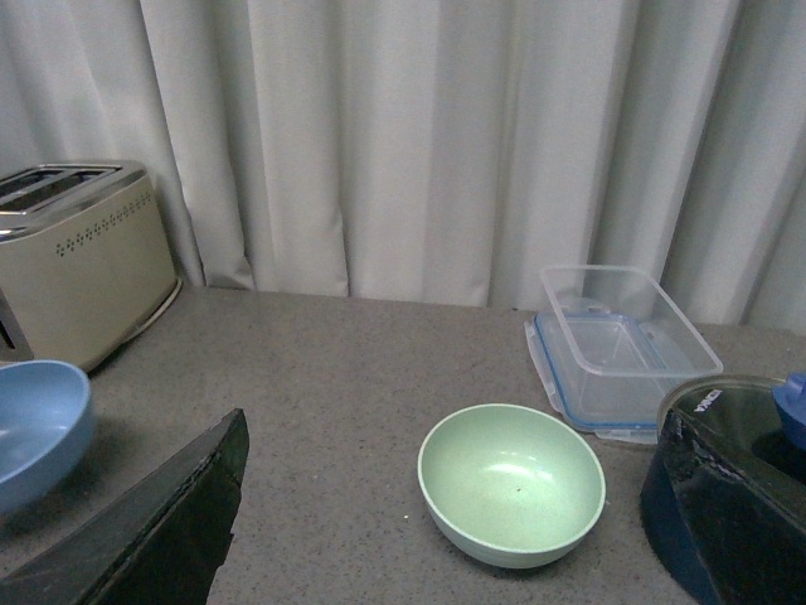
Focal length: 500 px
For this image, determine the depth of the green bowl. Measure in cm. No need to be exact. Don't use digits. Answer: Forty-two centimetres
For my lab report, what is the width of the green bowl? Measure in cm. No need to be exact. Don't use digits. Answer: Thirteen centimetres
